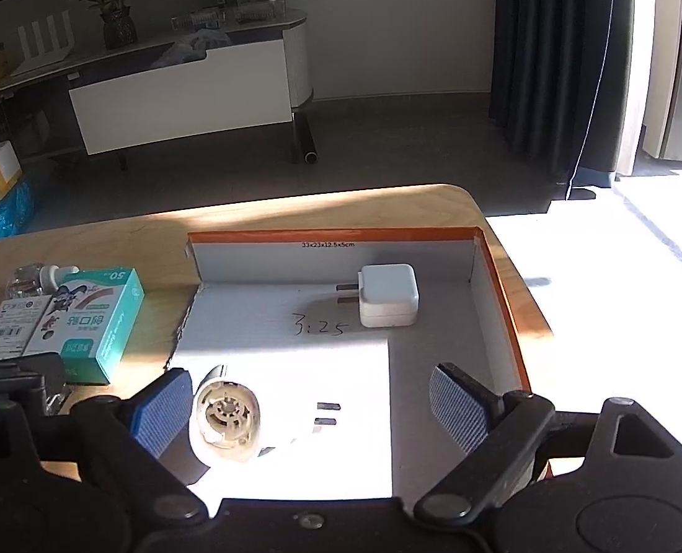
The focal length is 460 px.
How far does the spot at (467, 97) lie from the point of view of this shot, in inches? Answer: 62.4
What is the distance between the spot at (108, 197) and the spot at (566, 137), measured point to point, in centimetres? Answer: 134.0
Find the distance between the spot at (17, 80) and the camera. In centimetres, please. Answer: 106.8
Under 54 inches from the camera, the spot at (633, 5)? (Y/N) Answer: Y
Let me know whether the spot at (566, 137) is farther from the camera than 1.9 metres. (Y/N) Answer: N
